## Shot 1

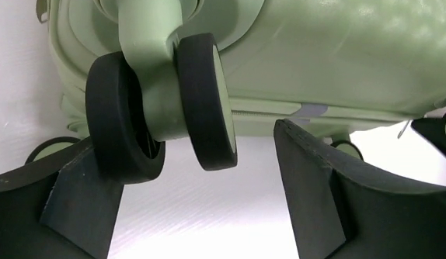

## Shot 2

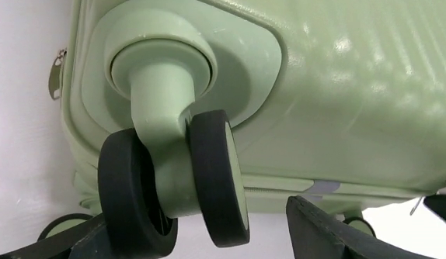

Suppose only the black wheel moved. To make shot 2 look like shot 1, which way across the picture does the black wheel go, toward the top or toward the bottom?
toward the top
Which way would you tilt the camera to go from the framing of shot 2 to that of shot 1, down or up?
down
